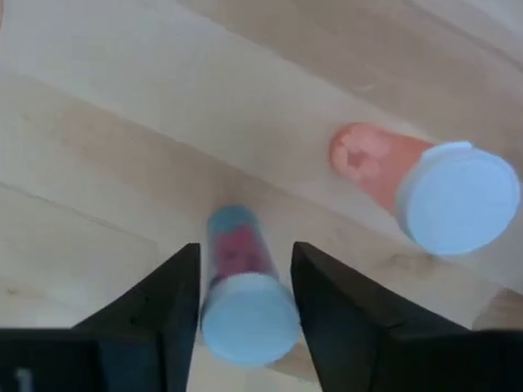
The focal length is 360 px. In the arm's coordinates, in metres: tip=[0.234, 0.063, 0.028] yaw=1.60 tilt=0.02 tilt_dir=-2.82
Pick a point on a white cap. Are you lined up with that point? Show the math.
White cap: at (215, 316)
Going straight down, the gripper lands at: (249, 256)
Gap right in the image ≈ -0.010 m
Gap up in the image ≈ -0.002 m
Image right, in the arm's axes = (cos(yaw), sin(yaw)) = (cos(1.60), sin(1.60)) = (-0.029, 1.000)
Image up, in the arm's axes = (-sin(yaw), cos(yaw)) = (-1.000, -0.029)
Move = gap right × image right + gap up × image up = -0.010 × (-0.029, 1.000) + (-0.002) × (-1.000, -0.029) = (0.002, -0.010) m
Target = tip + move = (0.234, 0.063) + (0.002, -0.010) = (0.236, 0.053) m
Distance to move = √(0.002² + (-0.010)²) = 0.010 m
Lined up (within 0.02 m)? 0.010 < 0.02, so yes
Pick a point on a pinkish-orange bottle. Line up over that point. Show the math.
Pinkish-orange bottle: at (428, 186)
Going straight down, the gripper lands at: (249, 256)
Gap right in the image ≈ 0.040 m
Gap up in the image ≈ 0.029 m
Image right, in the arm's axes = (cos(yaw), sin(yaw)) = (cos(1.60), sin(1.60)) = (-0.029, 1.000)
Image up, in the arm's axes = (-sin(yaw), cos(yaw)) = (-1.000, -0.029)
Move = gap right × image right + gap up × image up = 0.040 × (-0.029, 1.000) + 0.029 × (-1.000, -0.029) = (-0.030, 0.039) m
Target = tip + move = (0.234, 0.063) + (-0.030, 0.039) = (0.204, 0.102) m
Distance to move = √((-0.030)² + 0.039²) = 0.049 m
Lined up before the move (within 0.02 m)? 0.049 ≥ 0.02, so no
